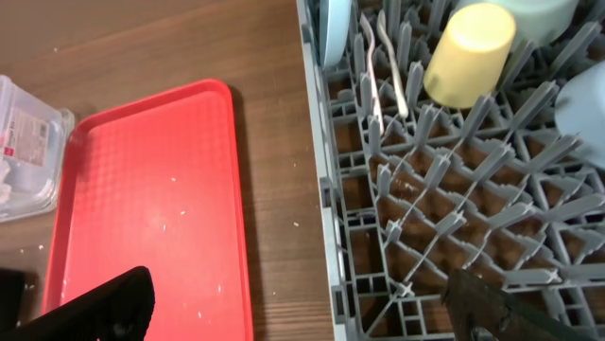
Left or right of the gripper: the grey rack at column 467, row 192?
Should be right.

Would a 39 cm advance of the TCP along its approach vector fall short of the grey rack?
No

